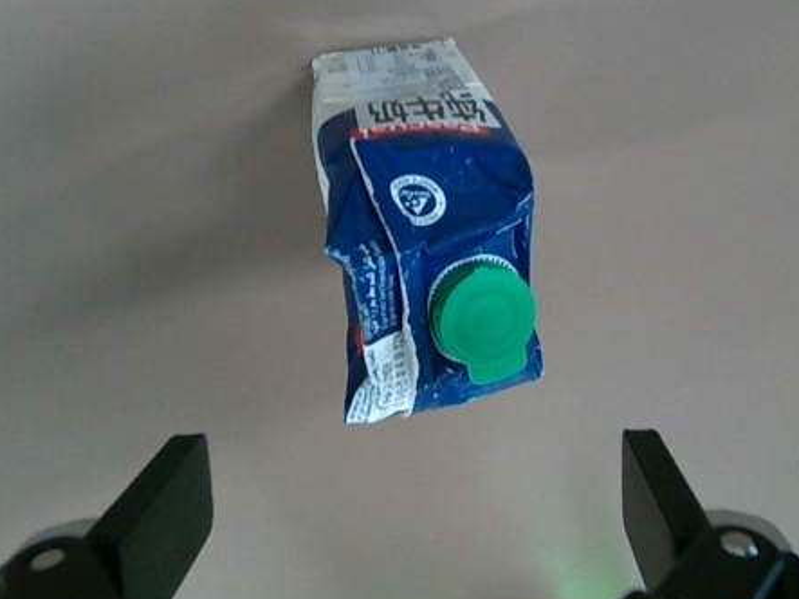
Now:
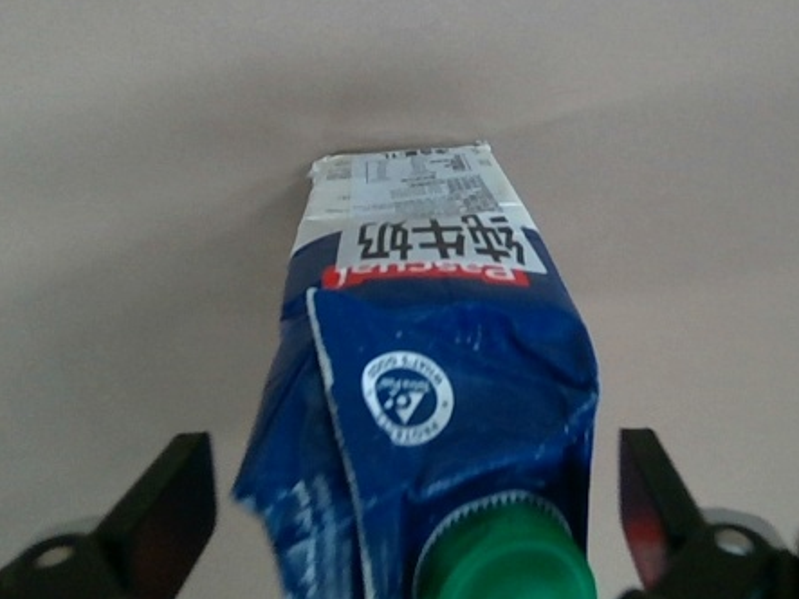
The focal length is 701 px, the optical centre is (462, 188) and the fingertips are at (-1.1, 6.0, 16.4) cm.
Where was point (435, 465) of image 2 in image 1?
[439, 234]
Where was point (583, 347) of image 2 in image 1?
[524, 168]
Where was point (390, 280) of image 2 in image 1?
[398, 134]
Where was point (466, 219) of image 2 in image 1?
[442, 95]
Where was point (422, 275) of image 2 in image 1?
[419, 130]
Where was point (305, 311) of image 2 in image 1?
[350, 153]
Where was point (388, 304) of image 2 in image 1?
[400, 147]
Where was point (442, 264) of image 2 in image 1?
[431, 124]
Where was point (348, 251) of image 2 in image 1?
[365, 119]
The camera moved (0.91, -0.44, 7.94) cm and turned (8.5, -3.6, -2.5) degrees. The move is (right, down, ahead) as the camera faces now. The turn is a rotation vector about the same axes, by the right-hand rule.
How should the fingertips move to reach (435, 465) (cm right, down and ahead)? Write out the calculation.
Match in image 1: (439, 234)
Lens distortion: small
With the camera's turn undone = (439, 234) rotated by (-8.5, 3.6, 2.5) degrees = (479, 340)
Parallax in y = 340 - 465 = -125 px
Pixels from centre = 340 - 188 = 152 px
Depth = (focal length * move down - pixels from centre * move ahead) / parallax = (701 * (-0.44) - 152 * 7.94) / (-125) = (-308.44 - 1206.88) / (-125) = -1515.32 / (-125) = 12.1 cm
Right of the camera = (x - centre x) * depth / focal length = (435 - 462) * 12.1 / 701 = -0.5 cm
Down from the camera = (y - centre y) * depth / focal length = (465 - 188) * 12.1 / 701 = 4.8 cm
From the fingertips = (right, down, depth) - fingertips = (-0.5, 4.8, 12.1) - (-1.1, 6.0, 16.4) = (0.6, -1.2, -4.3) cm
Would closing now pinch that exact spot? maybe
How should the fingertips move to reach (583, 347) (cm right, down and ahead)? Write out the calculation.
Match in image 1: (524, 168)
Lens distortion: small
With the camera's turn undone = (524, 168) rotated by (-8.5, 3.6, 2.5) degrees = (568, 276)
Parallax in y = 276 - 347 = -71 px
Pixels from centre = 276 - 188 = 88 px
Depth = (focal length * move down - pixels from centre * move ahead) / parallax = (701 * (-0.44) - 88 * 7.94) / (-71) = (-308.44 - 698.72) / (-71) = -1007.16 / (-71) = 14.2 cm
Right of the camera = (x - centre x) * depth / focal length = (583 - 462) * 14.2 / 701 = 2.5 cm
Down from the camera = (y - centre y) * depth / focal length = (347 - 188) * 14.2 / 701 = 3.2 cm
From the fingertips = (right, down, depth) - fingertips = (2.5, 3.2, 14.2) - (-1.1, 6.0, 16.4) = (3.6, -2.8, -2.2) cm
Would closing now pinch that exact spot? no
